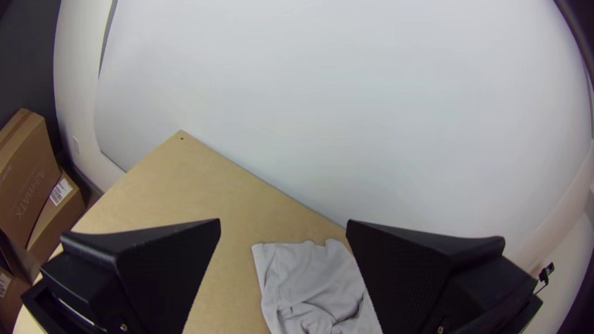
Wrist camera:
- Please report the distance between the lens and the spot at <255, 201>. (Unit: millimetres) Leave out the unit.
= 474
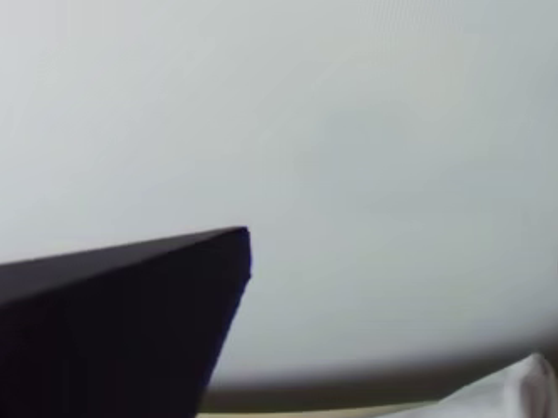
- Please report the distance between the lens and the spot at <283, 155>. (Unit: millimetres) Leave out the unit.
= 199
